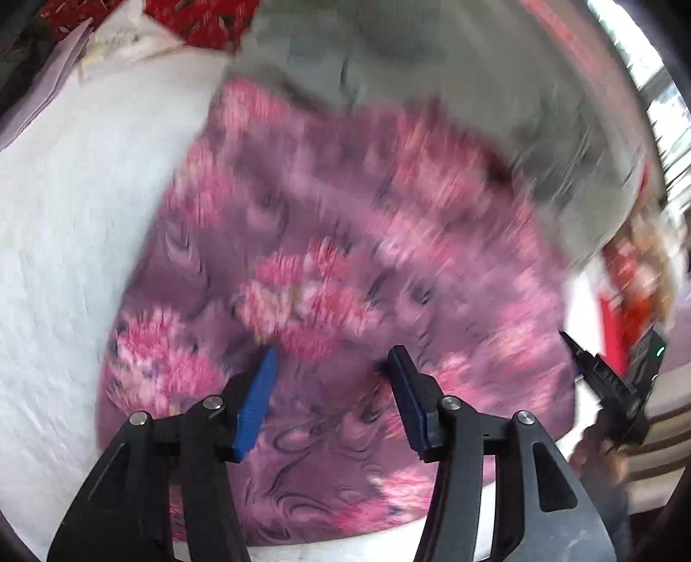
Question: Depth to the grey garment at [432, 65], please. In millimetres, please. Number only.
Answer: 141

Question: Estimate the real-world distance between the spot at [508, 154] and the grey garment at [432, 65]. In millimetres, please. Number only.
Answer: 111

Question: How far is the spot at [429, 415] from where the picture was taken? In millimetres, please. Number only.
Answer: 68

Question: what is distance of the spot at [448, 88] to the camera
In millimetres, please. Number only.
Answer: 154

